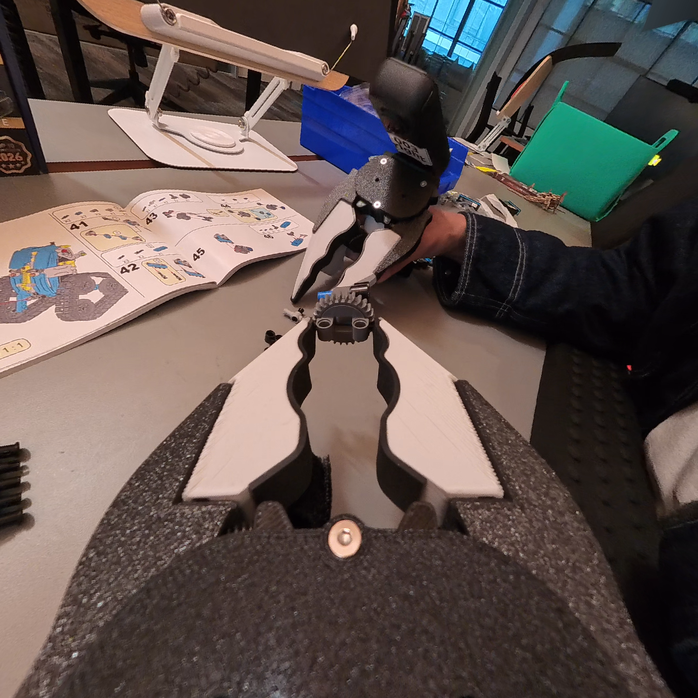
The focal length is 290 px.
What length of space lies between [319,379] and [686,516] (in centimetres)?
27.1

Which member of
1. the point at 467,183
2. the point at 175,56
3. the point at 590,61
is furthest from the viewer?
the point at 590,61

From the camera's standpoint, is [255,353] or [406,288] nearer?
[255,353]

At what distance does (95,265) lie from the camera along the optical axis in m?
0.214

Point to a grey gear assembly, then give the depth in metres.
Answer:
(343, 319), 0.134 metres

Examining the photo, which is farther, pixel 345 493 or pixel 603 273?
pixel 603 273

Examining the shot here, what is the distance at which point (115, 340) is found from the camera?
0.634 feet

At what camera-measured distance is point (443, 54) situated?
499.4 cm

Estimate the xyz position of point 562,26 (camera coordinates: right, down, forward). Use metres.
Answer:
(3.359, -5.075, 4.606)

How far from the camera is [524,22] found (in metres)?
4.737

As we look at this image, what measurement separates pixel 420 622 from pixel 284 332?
0.729ft

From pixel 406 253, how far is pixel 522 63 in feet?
24.096

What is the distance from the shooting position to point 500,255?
336 millimetres

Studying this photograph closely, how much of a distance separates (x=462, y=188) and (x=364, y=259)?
0.734 metres

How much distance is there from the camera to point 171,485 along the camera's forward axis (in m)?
0.064

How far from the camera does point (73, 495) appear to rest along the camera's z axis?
13.7cm

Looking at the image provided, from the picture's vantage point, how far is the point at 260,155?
47.2 cm

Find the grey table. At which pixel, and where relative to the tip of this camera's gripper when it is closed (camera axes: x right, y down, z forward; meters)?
(113, 396), offset (-0.137, 0.042, 0.018)

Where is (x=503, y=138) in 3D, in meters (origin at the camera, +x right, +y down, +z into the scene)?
(1.190, -1.622, 2.258)
